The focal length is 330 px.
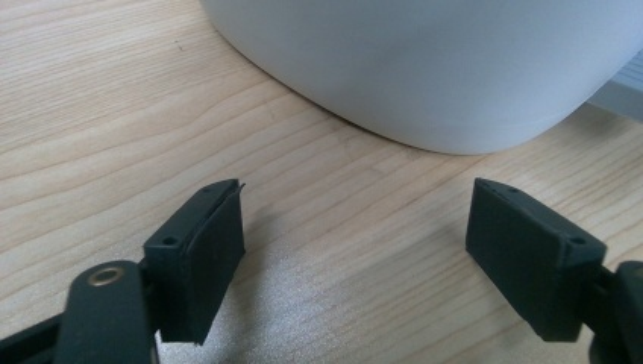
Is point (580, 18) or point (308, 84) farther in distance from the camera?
point (308, 84)

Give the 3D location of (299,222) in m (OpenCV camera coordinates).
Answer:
(-0.007, 0.013, 0.111)

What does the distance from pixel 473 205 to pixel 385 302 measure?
0.038m

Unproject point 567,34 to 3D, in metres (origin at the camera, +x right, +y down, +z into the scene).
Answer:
(0.056, -0.034, 0.075)

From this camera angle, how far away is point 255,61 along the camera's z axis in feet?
0.445

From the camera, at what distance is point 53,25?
157 mm

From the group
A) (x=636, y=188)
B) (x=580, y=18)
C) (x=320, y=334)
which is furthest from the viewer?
(x=636, y=188)

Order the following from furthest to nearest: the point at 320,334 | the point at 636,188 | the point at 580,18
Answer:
the point at 636,188 > the point at 320,334 > the point at 580,18

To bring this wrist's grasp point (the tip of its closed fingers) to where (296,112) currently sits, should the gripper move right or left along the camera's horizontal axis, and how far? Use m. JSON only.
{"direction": "left", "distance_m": 0.020}

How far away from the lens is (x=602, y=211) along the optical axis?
0.368 feet

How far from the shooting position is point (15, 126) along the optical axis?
5.08 inches

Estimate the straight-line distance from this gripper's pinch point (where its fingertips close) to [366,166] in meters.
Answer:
0.017

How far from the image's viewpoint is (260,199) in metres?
0.114

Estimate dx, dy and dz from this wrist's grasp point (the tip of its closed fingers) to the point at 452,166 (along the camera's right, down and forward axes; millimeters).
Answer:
(39, -13, 7)

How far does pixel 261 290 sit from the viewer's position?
0.100 m

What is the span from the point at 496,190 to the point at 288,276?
0.064 meters

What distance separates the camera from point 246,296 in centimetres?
10.0

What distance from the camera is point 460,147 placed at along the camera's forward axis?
0.374ft

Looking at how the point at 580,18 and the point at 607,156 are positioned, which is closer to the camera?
the point at 580,18

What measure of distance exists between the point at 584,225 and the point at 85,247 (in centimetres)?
16.6

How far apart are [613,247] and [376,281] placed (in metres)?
0.078

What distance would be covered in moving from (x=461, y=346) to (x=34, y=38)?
21.6 cm

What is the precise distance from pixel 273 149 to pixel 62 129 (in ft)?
0.277

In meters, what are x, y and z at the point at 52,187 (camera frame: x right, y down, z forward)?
(-0.096, 0.002, 0.117)

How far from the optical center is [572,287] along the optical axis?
6.4 cm

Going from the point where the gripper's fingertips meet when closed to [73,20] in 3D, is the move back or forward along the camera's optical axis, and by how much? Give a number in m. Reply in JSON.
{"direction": "forward", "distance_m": 0.045}
